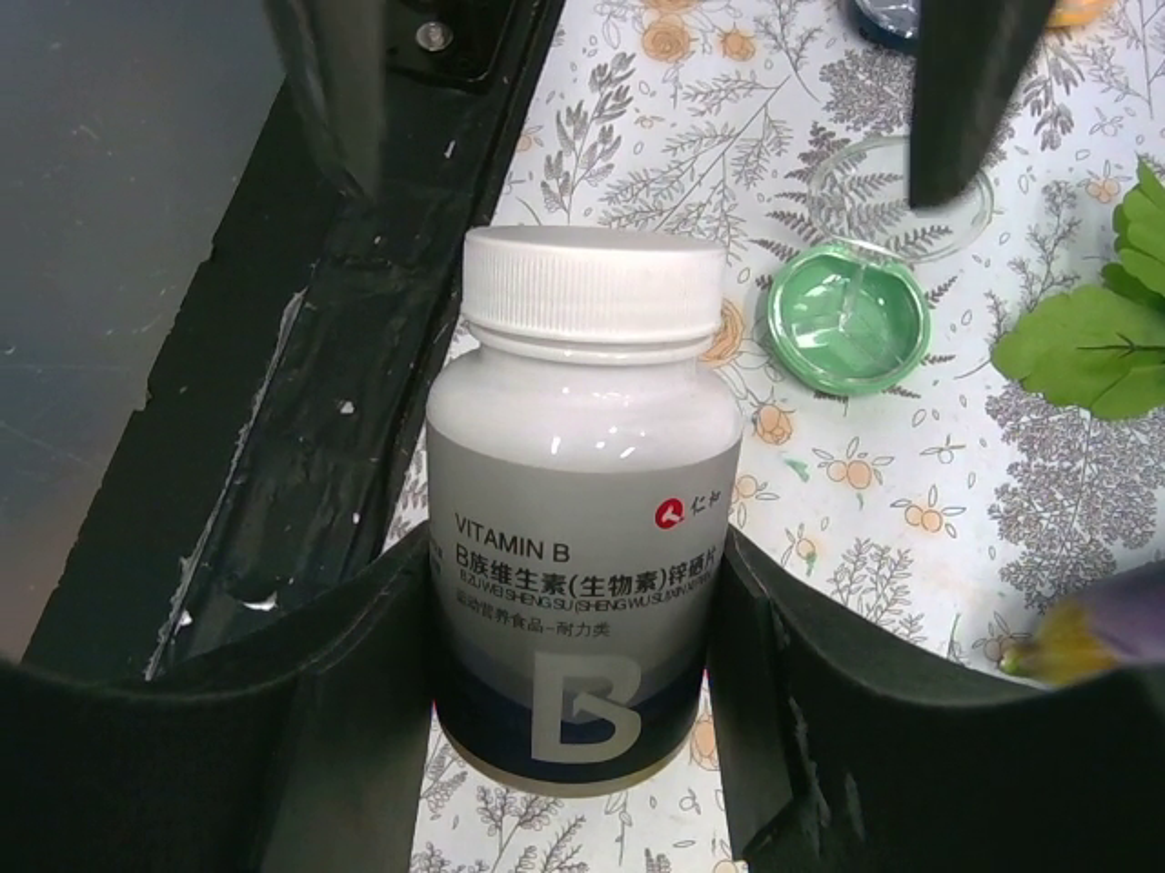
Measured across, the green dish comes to 7.3 cm.
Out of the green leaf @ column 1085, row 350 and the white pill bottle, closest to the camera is the white pill bottle.
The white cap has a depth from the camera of 9.2 cm.
